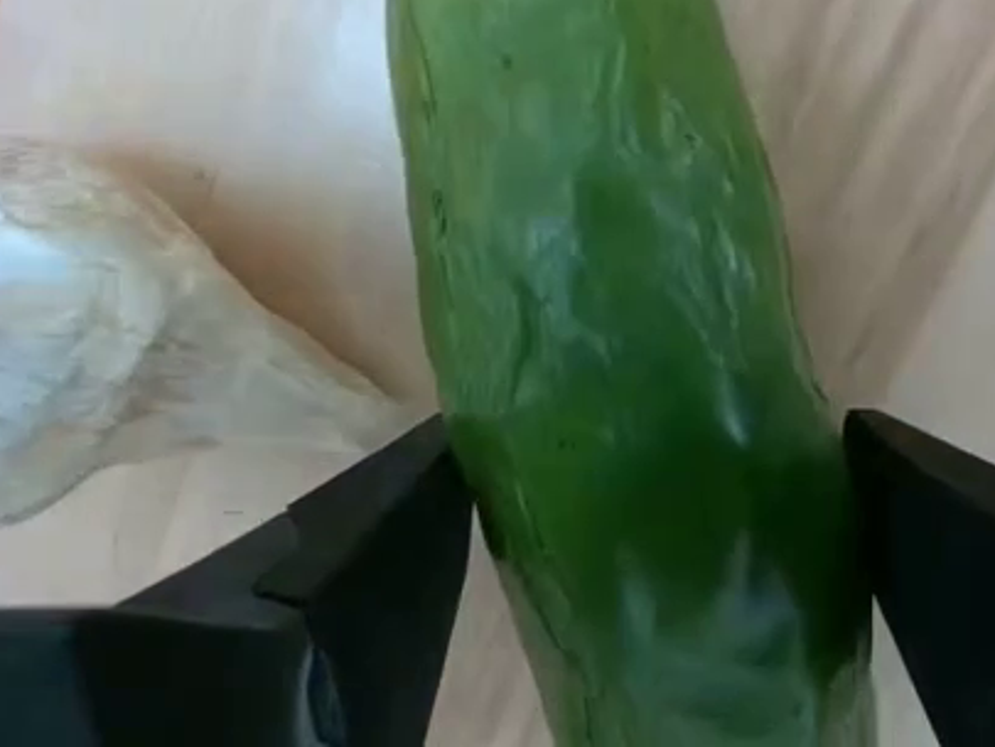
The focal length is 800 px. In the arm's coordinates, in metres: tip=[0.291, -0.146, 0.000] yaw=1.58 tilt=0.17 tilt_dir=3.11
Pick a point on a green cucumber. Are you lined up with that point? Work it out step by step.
Green cucumber: at (617, 355)
Where the gripper would land: (658, 451)
Error right in the picture ≈ -0.007 m
Error up in the picture ≈ 0.020 m
Picture right, in the arm's axes = (cos(yaw), sin(yaw)) = (cos(1.58), sin(1.58)) = (-0.009, 1.000)
Picture up, in the arm's axes = (-sin(yaw), cos(yaw)) = (-1.000, -0.009)
Move = error right × picture right + error up × picture up = -0.007 × (-0.009, 1.000) + 0.020 × (-1.000, -0.009) = (-0.020, -0.007) m
Goal = tip + move = (0.291, -0.146) + (-0.020, -0.007) = (0.271, -0.153) m
Length of the move = √((-0.020)² + (-0.007)²) = 0.021 m
Lined up (within 0.02 m)? 0.021 ≥ 0.02, so no
